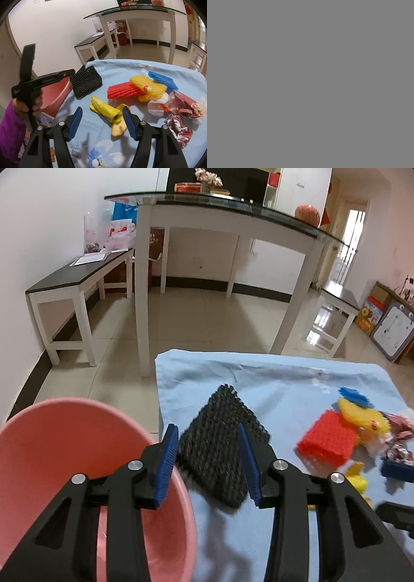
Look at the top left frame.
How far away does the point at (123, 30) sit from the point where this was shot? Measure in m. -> 1.324
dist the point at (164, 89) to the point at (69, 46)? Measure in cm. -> 113.4
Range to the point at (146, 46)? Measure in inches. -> 52.7
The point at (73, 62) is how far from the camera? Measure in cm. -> 104.2
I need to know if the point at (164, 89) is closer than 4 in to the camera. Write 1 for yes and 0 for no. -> 0
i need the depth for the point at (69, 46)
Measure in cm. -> 92.0
